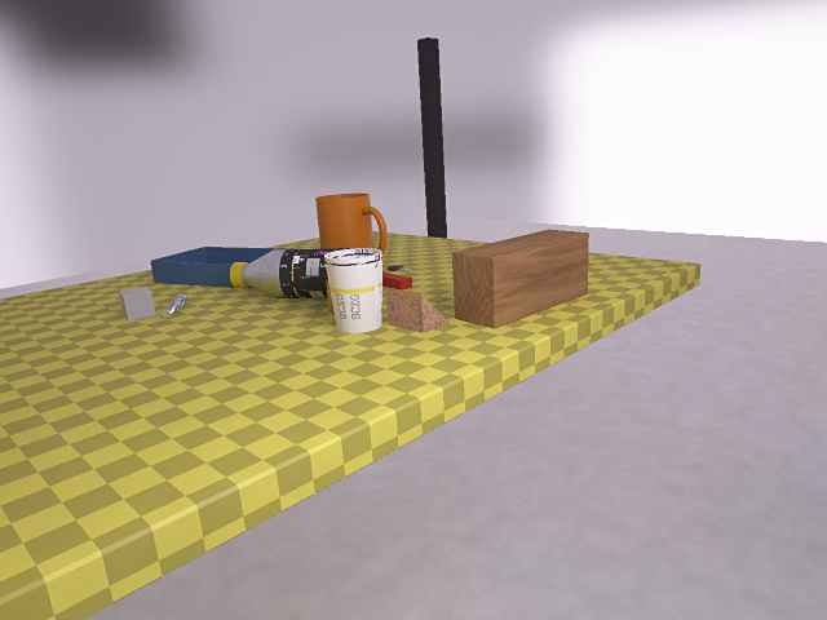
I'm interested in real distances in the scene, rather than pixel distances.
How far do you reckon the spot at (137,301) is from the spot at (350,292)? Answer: 26.6 cm
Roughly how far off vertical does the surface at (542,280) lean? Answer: 0°
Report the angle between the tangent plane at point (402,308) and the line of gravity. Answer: 0°
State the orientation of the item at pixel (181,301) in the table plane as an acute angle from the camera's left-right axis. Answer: 86°
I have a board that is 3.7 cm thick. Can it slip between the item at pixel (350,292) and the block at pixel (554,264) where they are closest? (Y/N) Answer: Y
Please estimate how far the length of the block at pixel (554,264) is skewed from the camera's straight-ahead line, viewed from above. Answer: 49°
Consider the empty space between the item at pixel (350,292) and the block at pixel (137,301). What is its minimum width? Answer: 22.5 cm
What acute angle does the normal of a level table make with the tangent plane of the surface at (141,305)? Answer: 0°
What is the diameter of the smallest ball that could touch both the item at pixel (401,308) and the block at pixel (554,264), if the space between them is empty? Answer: 1.1 cm
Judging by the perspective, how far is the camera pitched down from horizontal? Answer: 16°
